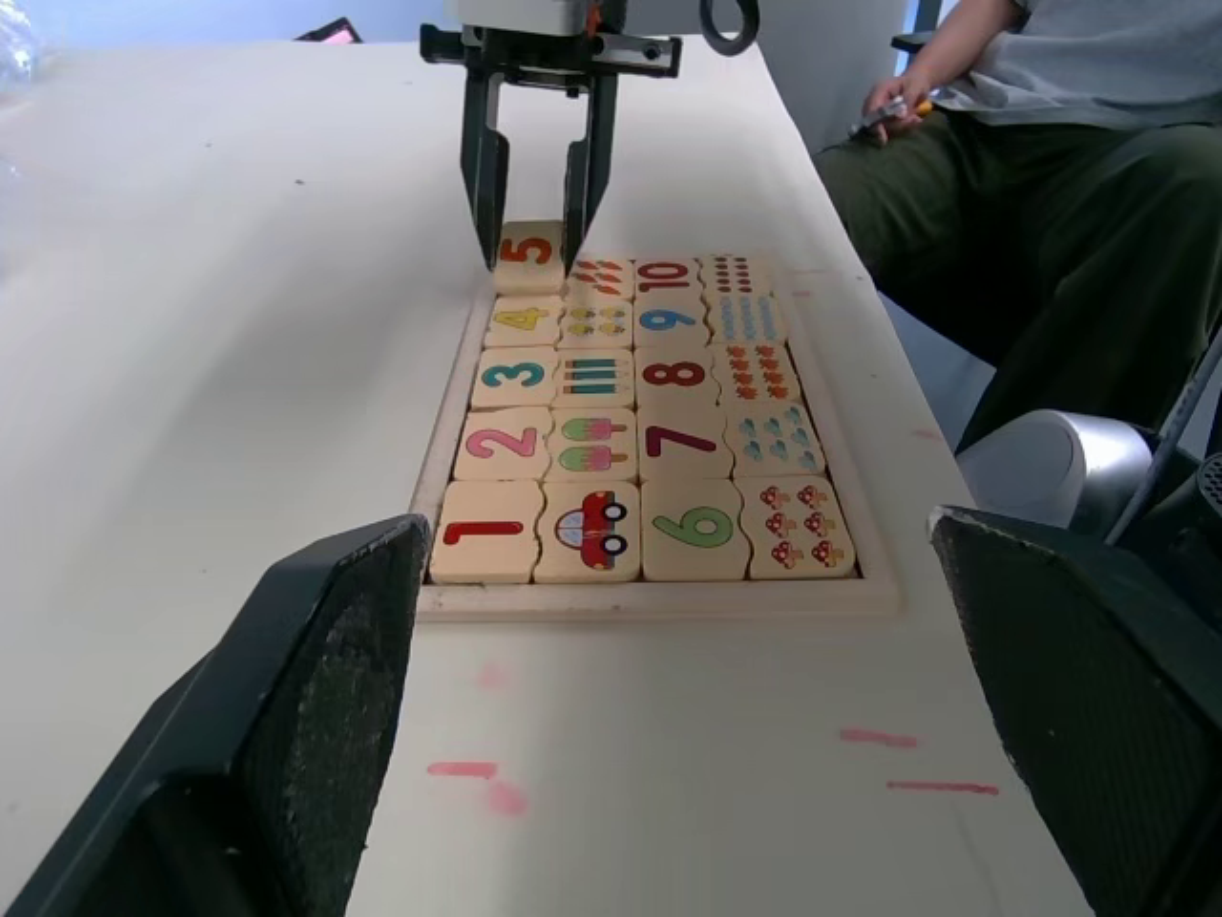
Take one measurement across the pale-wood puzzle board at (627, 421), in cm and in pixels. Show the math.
Actual span ≈ 13.2 cm
Opposite edges: (438, 421), (839, 421)
Span in pixels = 839 − 438 = 401 px
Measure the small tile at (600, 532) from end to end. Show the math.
Actual span ≈ 2.8 cm
Opposite edges: (537, 532), (640, 532)
Span in pixels = 640 − 537 = 103 px
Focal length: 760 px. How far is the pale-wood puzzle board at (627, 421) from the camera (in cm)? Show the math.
Depth = focal length × actual span / span in pixels = 760 × 13.2 / 401 = 25.0 cm
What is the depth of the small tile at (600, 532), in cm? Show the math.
Depth = focal length × actual span / span in pixels = 760 × 2.8 / 103 = 20.7 cm
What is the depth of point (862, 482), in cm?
22.7
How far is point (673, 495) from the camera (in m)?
0.22
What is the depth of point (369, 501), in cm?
22.5
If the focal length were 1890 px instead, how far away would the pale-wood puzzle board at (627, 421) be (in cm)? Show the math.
Depth = focal length × actual span / span in pixels = 1890 × 13.2 / 401 = 62.2 cm
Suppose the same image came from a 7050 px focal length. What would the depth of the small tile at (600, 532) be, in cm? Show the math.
Depth = focal length × actual span / span in pixels = 7050 × 2.8 / 103 = 191.7 cm
